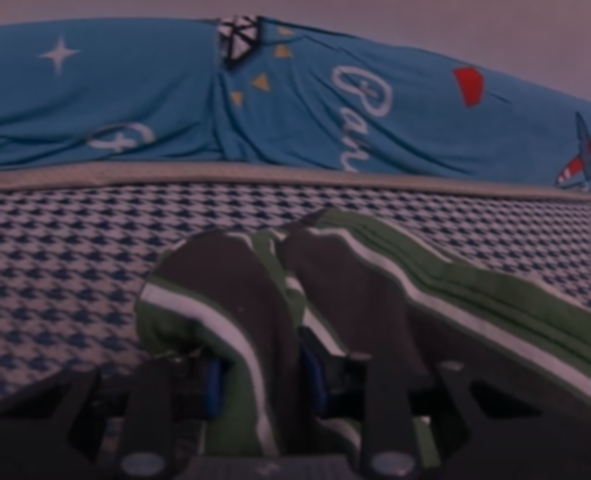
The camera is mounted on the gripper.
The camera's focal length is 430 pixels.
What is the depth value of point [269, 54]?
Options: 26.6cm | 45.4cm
45.4cm

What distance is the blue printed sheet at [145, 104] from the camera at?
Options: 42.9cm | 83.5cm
42.9cm

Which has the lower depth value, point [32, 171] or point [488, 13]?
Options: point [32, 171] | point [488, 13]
point [32, 171]

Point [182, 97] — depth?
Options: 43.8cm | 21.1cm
43.8cm

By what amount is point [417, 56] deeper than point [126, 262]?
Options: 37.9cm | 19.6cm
19.6cm

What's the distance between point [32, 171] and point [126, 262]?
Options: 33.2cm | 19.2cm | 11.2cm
19.2cm

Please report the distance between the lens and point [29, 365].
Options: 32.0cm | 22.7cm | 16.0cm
22.7cm

